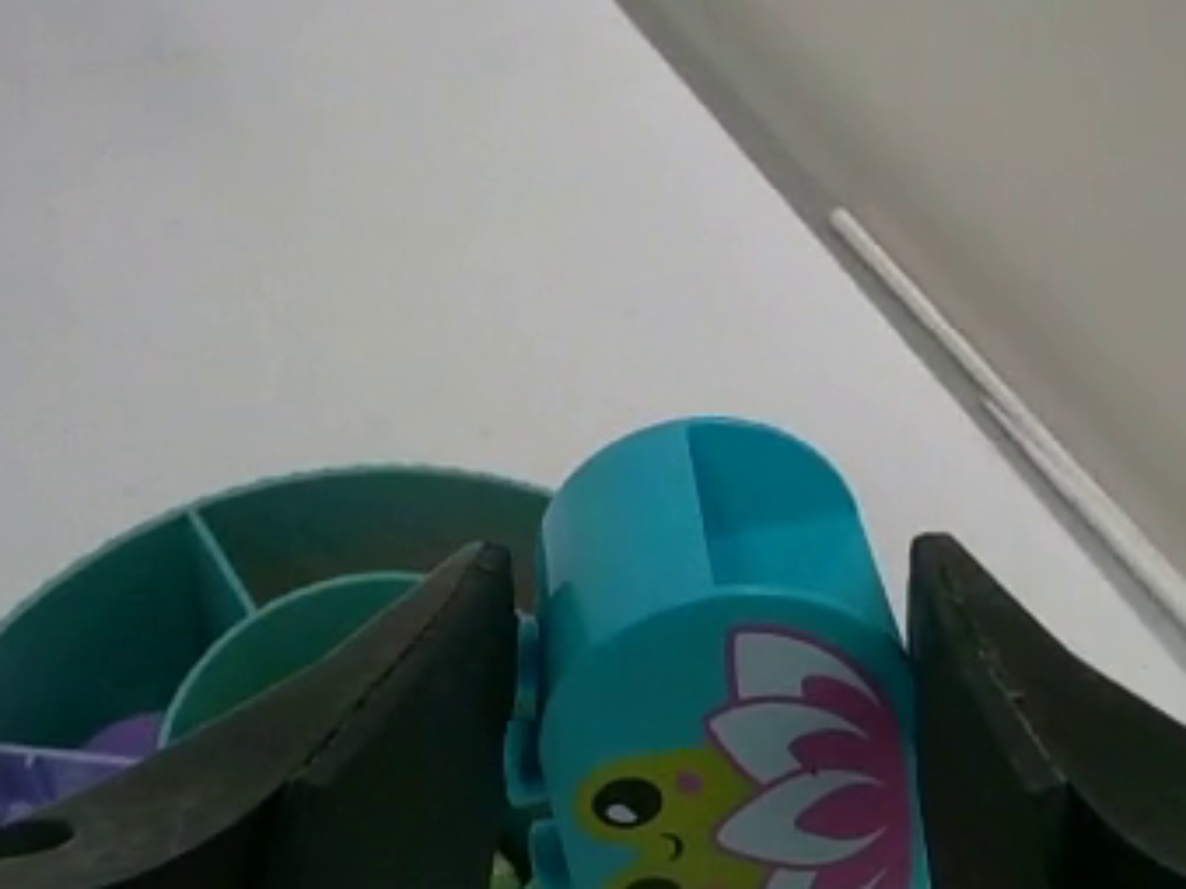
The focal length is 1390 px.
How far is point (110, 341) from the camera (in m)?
0.397
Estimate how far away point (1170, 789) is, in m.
0.080
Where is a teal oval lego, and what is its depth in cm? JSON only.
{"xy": [725, 698], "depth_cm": 13.2}
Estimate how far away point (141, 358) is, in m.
0.395
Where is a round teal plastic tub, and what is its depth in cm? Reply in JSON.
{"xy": [103, 645], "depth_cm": 24.9}
